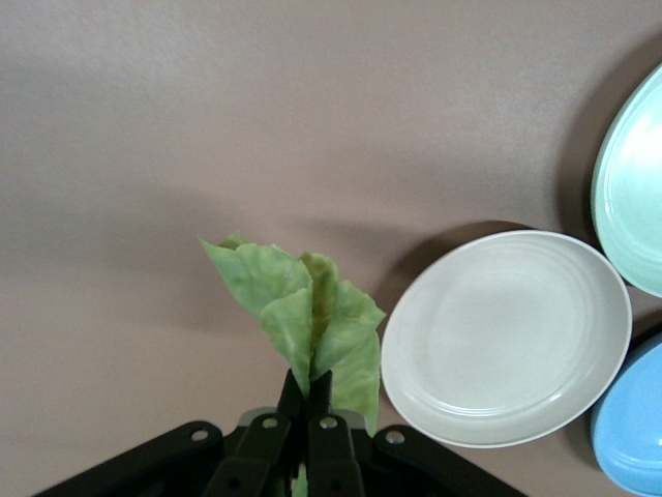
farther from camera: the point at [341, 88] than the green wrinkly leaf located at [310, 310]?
yes

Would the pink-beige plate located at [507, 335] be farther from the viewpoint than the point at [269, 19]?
yes

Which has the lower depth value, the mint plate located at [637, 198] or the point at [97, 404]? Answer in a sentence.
Of the mint plate located at [637, 198] and the point at [97, 404], nearest the camera position is the mint plate located at [637, 198].

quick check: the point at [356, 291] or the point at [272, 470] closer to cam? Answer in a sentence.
Weighing the point at [356, 291] against the point at [272, 470] for camera distance, the nearer is the point at [272, 470].

